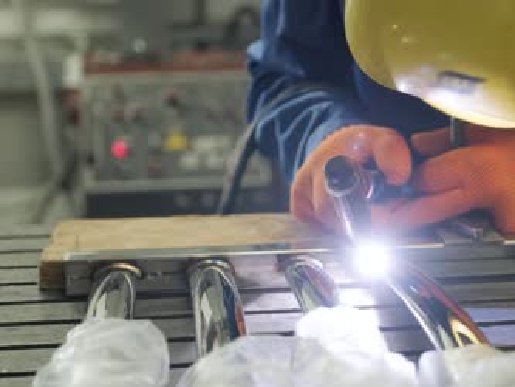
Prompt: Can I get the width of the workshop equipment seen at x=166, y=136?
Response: 33.3 centimetres

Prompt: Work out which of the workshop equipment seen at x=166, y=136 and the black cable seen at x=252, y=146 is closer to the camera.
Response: the black cable

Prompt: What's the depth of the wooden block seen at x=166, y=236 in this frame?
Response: 110.4 centimetres

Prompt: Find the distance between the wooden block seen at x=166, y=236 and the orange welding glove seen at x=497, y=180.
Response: 29.5 centimetres

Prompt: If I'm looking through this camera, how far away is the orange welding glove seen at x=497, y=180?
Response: 110.1 centimetres

